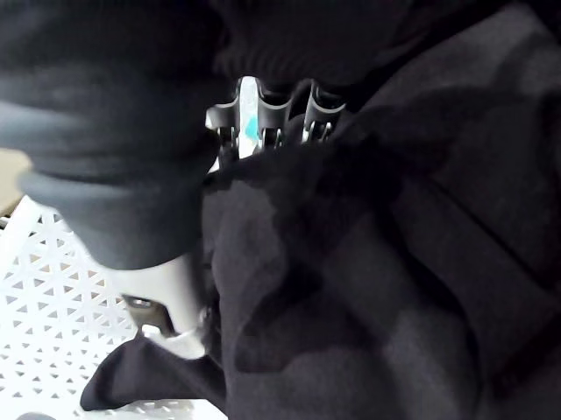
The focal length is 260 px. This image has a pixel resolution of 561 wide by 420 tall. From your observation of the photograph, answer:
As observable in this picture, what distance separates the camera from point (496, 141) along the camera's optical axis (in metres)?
0.110

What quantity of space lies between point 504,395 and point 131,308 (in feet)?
0.364

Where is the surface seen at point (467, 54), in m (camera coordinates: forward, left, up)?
(0.123, -0.092, 0.079)

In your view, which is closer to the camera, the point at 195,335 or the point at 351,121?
the point at 195,335

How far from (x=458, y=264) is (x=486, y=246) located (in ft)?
0.042

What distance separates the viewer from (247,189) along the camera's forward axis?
11.1 centimetres

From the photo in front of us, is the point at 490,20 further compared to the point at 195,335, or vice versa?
the point at 490,20

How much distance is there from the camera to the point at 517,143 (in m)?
0.107

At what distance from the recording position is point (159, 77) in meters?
0.041

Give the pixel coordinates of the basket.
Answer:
(53,297)

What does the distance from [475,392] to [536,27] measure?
0.538 ft

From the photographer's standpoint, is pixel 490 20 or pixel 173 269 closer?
pixel 173 269

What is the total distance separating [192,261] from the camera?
0.219 ft

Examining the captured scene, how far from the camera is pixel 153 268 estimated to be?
0.062m

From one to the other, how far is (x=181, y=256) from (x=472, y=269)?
9.8 cm

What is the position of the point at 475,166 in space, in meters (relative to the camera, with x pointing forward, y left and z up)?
(0.108, -0.082, 0.023)

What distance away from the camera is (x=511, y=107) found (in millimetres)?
114

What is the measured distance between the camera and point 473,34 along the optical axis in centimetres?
12.4
